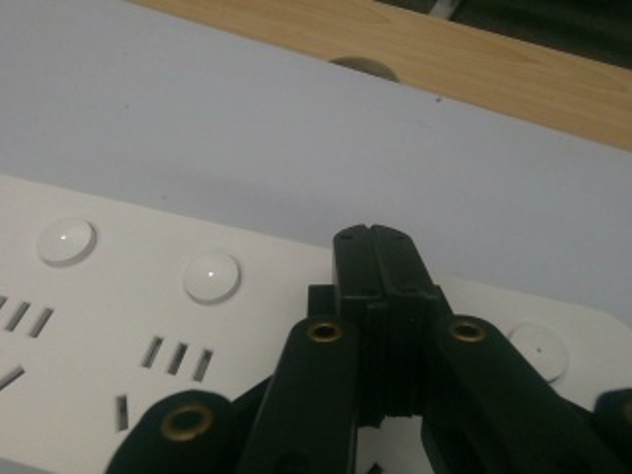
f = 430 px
### For this image, determine the depth of the strip at pixel column 101, row 326. Use millimeters.
101

### Roughly how much farther back than the point at column 399, row 382 is the point at column 214, row 78 (millimeters)?
119

### Please tell me the depth of the point at column 32, row 427 as seen from the camera. Use millimeters.
89

